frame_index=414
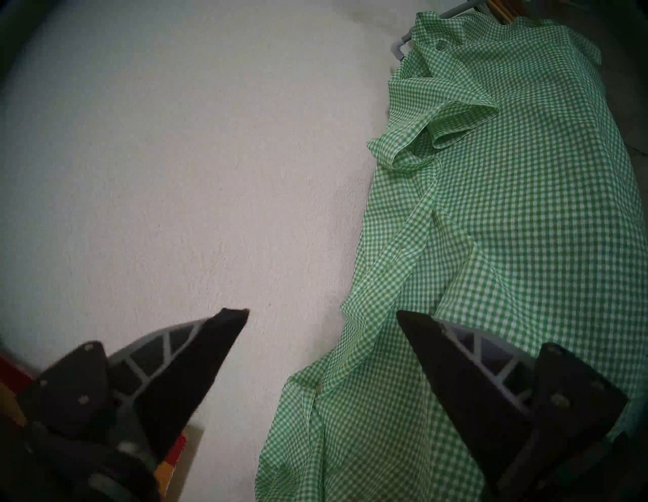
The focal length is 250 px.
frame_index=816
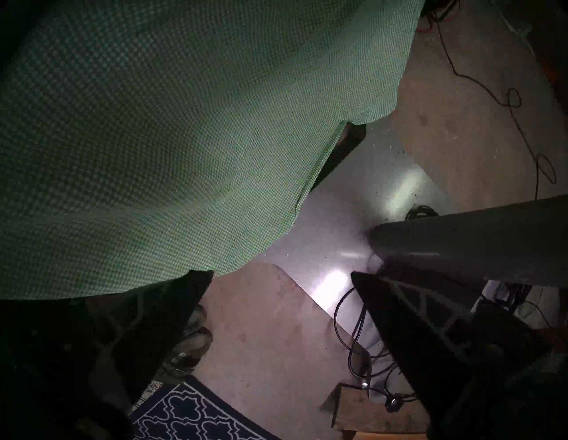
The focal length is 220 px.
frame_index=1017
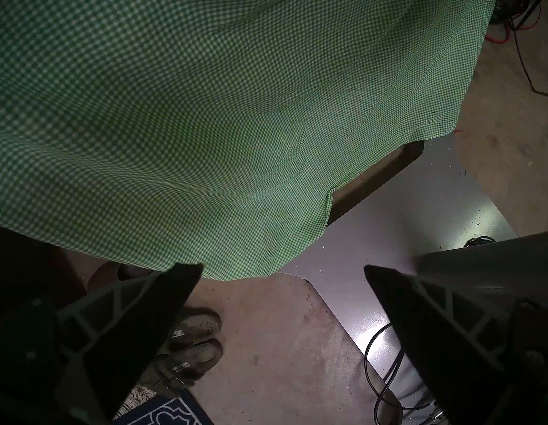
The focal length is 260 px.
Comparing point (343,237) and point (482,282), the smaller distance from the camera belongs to point (482,282).
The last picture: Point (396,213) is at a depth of 63.8 cm.
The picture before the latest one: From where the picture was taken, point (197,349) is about 59.2 cm away.
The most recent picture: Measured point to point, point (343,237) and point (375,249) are 8.4 cm apart.
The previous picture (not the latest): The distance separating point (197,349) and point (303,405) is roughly 40.2 cm.
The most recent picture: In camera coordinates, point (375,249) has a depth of 62.1 cm.
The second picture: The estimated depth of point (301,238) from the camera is 59.5 cm.
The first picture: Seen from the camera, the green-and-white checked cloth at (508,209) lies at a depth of 20.6 cm.
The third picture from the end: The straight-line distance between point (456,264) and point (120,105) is 38.2 cm.
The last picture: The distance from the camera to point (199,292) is 70.9 cm.
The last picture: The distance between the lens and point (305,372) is 64.9 cm.
